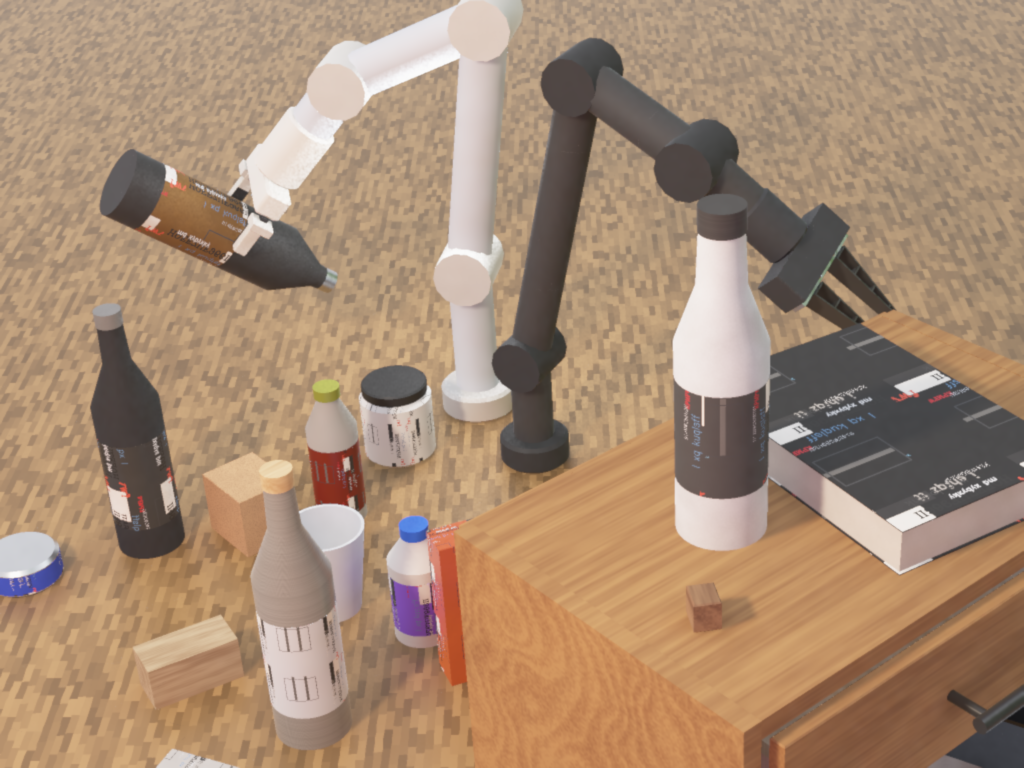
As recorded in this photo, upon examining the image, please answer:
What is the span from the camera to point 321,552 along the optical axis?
5.330 ft

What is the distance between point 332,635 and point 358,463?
1.235ft

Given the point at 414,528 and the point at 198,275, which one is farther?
the point at 198,275

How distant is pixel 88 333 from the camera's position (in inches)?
97.19

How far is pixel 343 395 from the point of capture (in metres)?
2.277

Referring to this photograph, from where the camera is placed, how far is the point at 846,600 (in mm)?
1073

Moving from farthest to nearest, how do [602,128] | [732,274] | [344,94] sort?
[602,128]
[344,94]
[732,274]

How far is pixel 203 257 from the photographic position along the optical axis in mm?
2150

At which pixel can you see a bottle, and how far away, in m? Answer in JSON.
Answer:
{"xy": [298, 622], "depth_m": 1.614}

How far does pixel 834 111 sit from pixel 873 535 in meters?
2.024

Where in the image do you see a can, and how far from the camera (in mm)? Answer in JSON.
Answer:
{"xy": [28, 564], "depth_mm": 1928}

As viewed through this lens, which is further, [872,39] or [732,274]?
[872,39]

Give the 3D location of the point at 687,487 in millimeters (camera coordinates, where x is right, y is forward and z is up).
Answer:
(112, 1114, -66)

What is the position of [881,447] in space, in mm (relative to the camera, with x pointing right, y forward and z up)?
(245, 1158, -42)

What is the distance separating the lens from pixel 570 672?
1105 mm

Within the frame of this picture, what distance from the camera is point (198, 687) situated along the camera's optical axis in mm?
1771

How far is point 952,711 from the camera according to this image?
1.100m

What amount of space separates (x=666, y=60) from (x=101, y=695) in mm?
1907

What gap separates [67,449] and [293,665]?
0.689m
